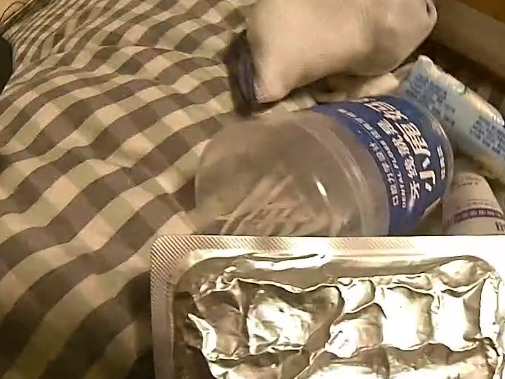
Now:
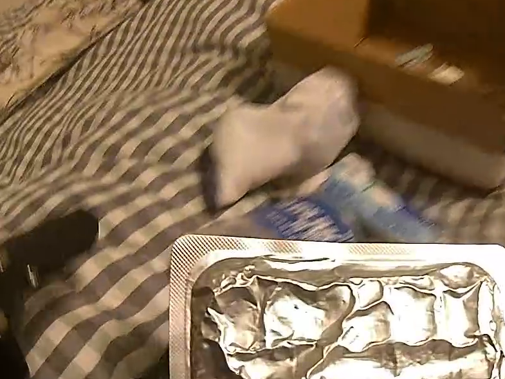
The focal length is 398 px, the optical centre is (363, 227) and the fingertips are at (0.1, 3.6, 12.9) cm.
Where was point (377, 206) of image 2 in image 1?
[476, 116]
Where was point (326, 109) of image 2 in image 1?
out of view
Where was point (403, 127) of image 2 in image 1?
[486, 31]
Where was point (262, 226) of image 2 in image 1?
[329, 122]
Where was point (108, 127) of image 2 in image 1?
[110, 13]
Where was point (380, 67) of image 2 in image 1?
out of view
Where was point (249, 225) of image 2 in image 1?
[299, 126]
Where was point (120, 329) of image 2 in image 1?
[104, 288]
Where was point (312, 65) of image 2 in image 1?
out of view
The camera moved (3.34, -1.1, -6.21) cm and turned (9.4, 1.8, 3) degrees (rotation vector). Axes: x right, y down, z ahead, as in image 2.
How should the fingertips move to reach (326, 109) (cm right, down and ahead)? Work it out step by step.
Same point in image 1: out of view, so can't triangulate
Estimated depth ~ 24.3 cm
Right of the camera ~ -2.4 cm
Down from the camera ~ -7.4 cm
From the fingertips = (right, down, depth) - fingertips = (-2.4, -7.4, 24.3) - (0.1, 3.6, 12.9) = (-2.5, -11.0, 11.4) cm
Between the fingers? no
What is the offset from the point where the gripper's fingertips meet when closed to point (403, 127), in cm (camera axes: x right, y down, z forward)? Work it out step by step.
Same point in image 1: (486, 31)
Lens distortion: too large to triangulate
Estimated depth ~ 28.7 cm
Right of the camera ~ 2.9 cm
Down from the camera ~ -7.4 cm
From the fingertips = (right, down, depth) - fingertips = (2.9, -7.4, 28.7) - (0.1, 3.6, 12.9) = (2.8, -11.0, 15.8) cm
Between the fingers? no
